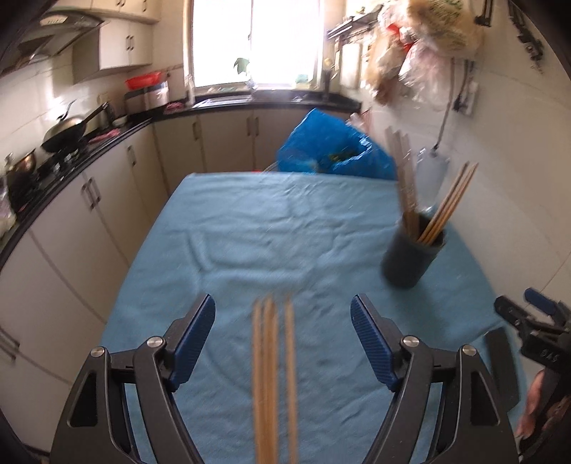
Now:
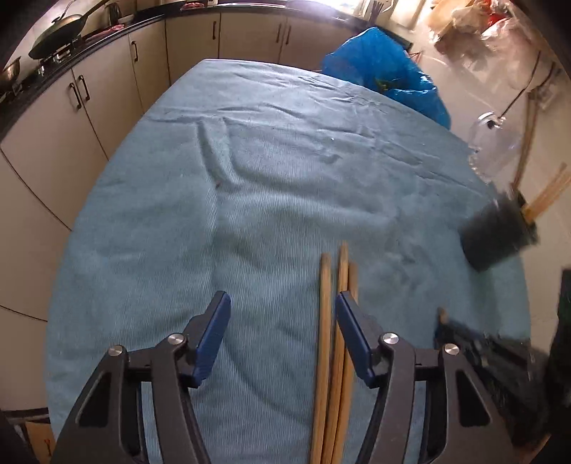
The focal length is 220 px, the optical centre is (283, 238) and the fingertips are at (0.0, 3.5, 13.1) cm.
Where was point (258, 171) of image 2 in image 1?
[222, 259]
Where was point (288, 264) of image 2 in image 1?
[236, 306]
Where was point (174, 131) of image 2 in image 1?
[171, 240]
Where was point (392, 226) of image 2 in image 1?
[308, 276]
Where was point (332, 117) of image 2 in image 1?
[271, 212]
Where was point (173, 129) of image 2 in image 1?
[170, 239]
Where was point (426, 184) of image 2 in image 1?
[346, 240]
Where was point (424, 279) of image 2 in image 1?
[334, 305]
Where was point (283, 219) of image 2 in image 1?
[233, 284]
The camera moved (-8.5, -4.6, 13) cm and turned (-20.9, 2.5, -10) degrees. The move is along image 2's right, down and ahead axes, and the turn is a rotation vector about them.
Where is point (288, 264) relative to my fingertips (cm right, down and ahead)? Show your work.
Match in image 1: (236, 306)
Lens distortion: too large to triangulate
Depth ≈ 16.2 cm
Right of the camera = (x - centre x) × depth / focal length = (288 - 283) × 16.2 / 220 = 0.4 cm
Down from the camera = (y - centre y) × depth / focal length = (264 - 238) × 16.2 / 220 = 1.9 cm
Offset = (right, down, depth) - fingertips = (0.4, 1.9, 16.2) - (0.0, 3.5, 13.1) = (0.4, -1.6, 3.1) cm
Is that point where the fingertips would close? no
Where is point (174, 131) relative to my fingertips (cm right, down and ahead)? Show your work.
Match in image 1: (171, 240)
Lens distortion: too large to triangulate
Depth ≈ 20.1 cm
Right of the camera ≈ -12.1 cm
Down from the camera ≈ -11.9 cm
Offset = (right, down, depth) - fingertips = (-12.1, -11.9, 20.1) - (0.0, 3.5, 13.1) = (-12.1, -15.4, 7.0) cm
Is that point where the fingertips would close? no
